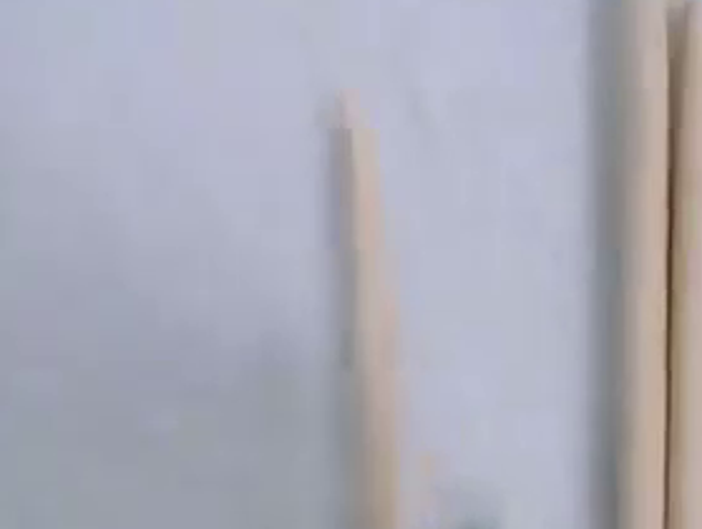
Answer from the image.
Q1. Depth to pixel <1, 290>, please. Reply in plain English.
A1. Looks like 150 mm.

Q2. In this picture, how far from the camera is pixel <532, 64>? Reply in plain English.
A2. Roughly 144 mm from the viewpoint.

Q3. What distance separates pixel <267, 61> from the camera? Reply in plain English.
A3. Maybe 148 mm.

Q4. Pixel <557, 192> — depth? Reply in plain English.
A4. 143 mm or so.

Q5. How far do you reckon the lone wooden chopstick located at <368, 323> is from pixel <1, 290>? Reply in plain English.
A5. I'd say 48 mm.

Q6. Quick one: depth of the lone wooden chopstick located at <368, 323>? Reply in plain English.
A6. 144 mm or so.

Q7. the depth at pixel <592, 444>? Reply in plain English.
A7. Around 141 mm.

